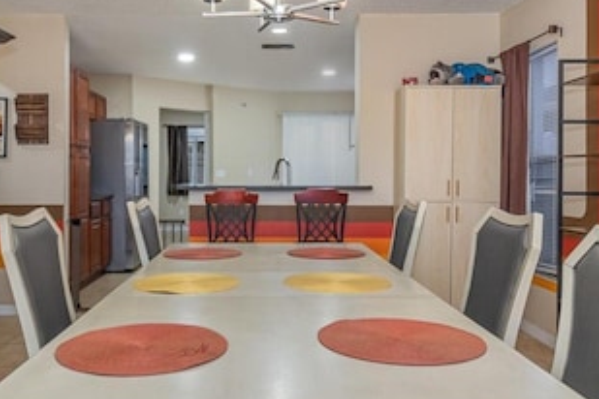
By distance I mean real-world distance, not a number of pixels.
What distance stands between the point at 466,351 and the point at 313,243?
210cm

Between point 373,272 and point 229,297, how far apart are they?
2.22 ft

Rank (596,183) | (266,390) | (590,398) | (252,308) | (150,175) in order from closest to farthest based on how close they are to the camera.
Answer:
(266,390), (590,398), (252,308), (596,183), (150,175)

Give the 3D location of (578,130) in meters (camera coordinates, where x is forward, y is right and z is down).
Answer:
(3.57, 1.70, -0.43)

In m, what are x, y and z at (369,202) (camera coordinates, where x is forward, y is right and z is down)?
(4.73, 0.56, 0.02)

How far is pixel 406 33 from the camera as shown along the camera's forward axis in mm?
4680

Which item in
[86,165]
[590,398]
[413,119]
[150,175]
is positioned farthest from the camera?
[150,175]

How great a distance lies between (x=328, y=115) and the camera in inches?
344

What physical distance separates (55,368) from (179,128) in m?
7.27

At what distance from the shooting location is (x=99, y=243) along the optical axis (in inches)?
228

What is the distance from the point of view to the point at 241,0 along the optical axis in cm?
412

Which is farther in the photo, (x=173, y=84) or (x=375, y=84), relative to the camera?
(x=173, y=84)

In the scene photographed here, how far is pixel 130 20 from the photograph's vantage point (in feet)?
15.3

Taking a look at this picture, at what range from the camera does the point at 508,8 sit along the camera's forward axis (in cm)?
450

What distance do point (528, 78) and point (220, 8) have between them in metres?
2.35

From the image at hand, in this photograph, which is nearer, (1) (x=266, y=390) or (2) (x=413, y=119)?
(1) (x=266, y=390)

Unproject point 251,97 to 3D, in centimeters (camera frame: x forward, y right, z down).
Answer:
(841, -75, -154)

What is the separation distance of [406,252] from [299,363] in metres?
1.52

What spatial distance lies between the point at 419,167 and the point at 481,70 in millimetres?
904

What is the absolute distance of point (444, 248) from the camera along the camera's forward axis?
4.42 metres

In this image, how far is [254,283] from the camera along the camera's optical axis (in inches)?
78.2

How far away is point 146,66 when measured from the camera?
21.6ft

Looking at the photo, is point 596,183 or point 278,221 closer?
point 596,183
